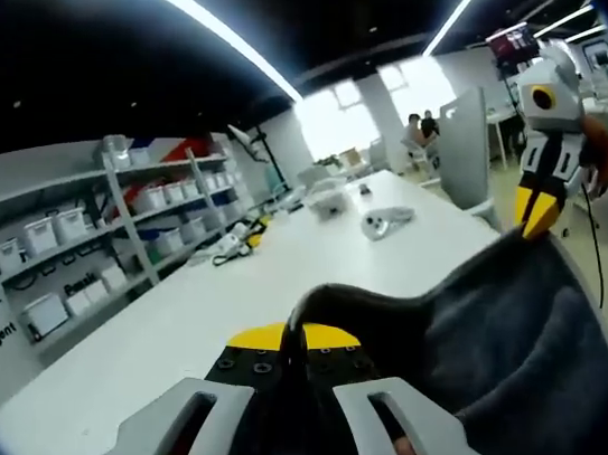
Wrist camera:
the spot at pixel (482, 199) depth (from camera) (m): 0.63
3D distance between the spot at pixel (325, 86) and the spot at pixel (212, 216) (m): 4.08
the spot at pixel (396, 223) depth estimate (m): 0.49
the spot at pixel (139, 225)-to-spot at pixel (325, 86) depth gap (m): 2.36
the spot at pixel (212, 216) z-depth (m): 3.34
